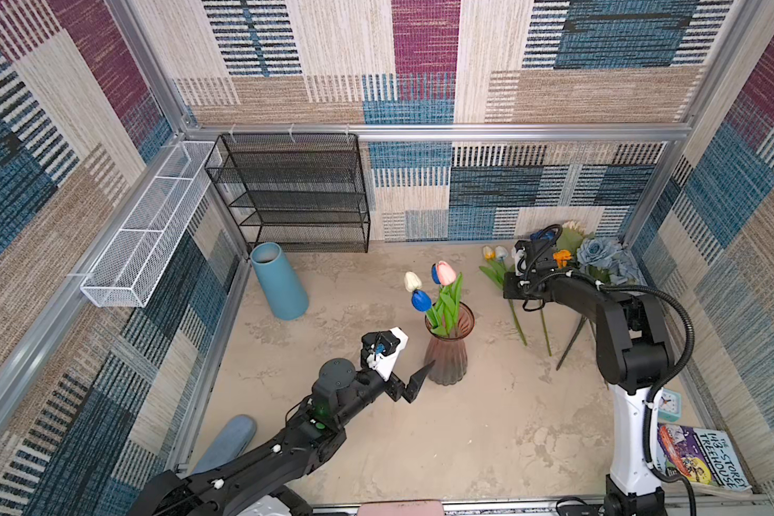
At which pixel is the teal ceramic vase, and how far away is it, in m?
(277, 280), 0.920 m
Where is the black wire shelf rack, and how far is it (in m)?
(295, 192), 1.125 m
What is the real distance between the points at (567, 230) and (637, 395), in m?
0.629
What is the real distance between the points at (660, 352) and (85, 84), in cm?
104.0
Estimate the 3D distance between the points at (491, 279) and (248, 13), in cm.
82.9
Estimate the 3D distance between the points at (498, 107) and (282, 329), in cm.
77.5
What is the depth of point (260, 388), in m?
0.943
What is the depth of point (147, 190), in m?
0.792
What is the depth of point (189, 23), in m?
0.791
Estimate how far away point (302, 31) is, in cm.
80.4
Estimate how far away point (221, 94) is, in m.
0.903
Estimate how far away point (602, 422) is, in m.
0.888
